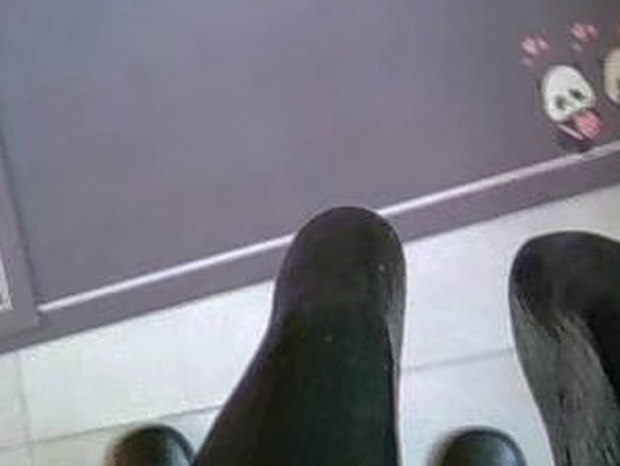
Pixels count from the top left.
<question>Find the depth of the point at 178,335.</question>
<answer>~69.0 cm</answer>
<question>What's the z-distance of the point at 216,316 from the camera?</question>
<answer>~68.5 cm</answer>
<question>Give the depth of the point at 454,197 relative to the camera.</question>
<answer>~65.4 cm</answer>
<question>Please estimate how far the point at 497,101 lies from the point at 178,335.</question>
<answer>~31.4 cm</answer>
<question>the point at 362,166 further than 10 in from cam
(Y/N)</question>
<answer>Y</answer>
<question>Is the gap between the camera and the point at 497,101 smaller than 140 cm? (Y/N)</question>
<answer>Y</answer>
